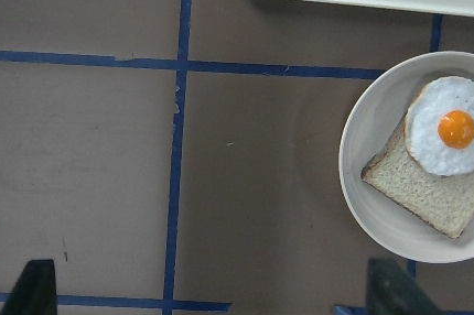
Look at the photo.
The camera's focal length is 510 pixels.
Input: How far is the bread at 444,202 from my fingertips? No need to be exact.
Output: 41 cm
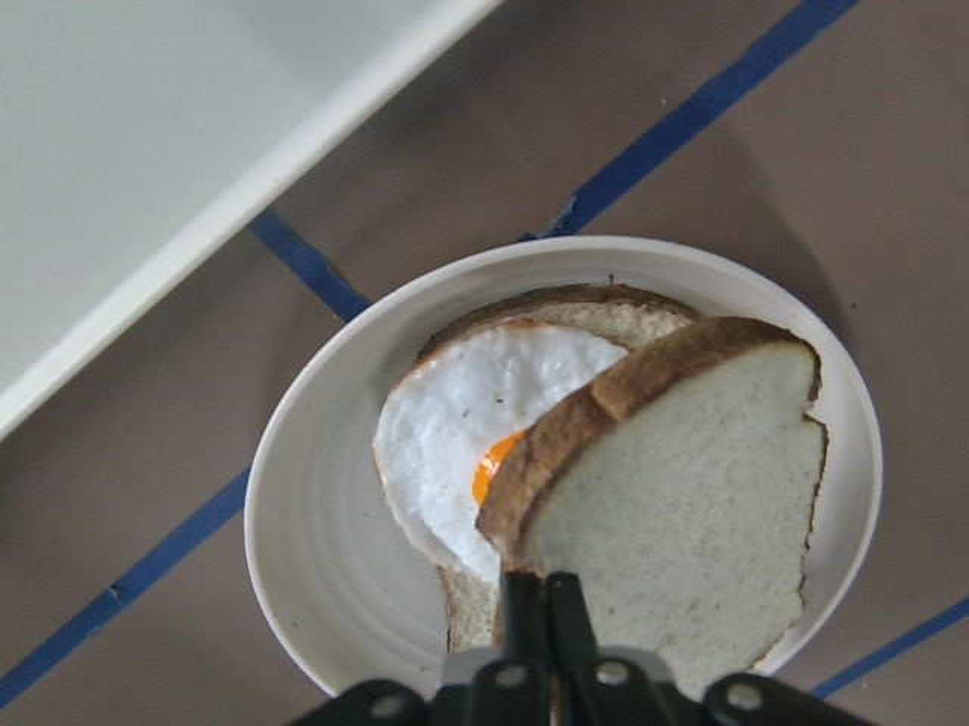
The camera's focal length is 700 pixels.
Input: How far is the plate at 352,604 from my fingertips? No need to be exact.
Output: 11 cm
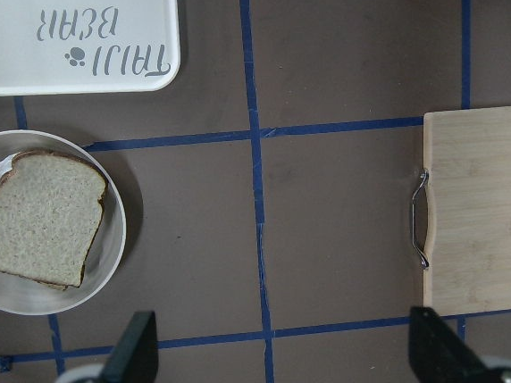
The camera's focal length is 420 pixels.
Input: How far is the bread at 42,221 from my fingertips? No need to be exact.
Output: 34 cm
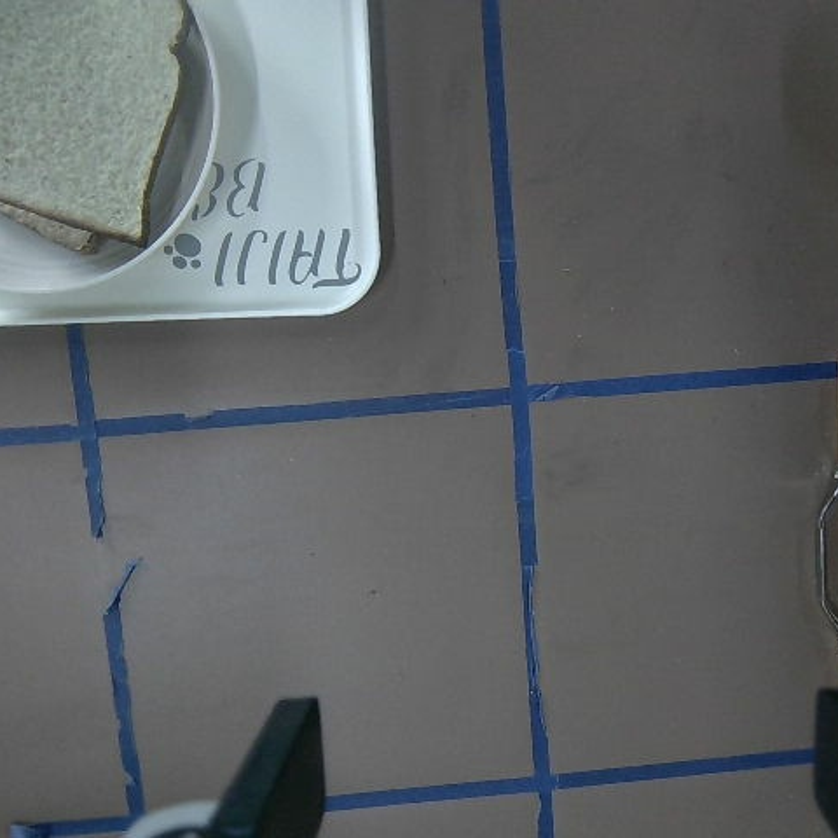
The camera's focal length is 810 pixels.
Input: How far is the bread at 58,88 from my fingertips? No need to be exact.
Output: 39 cm
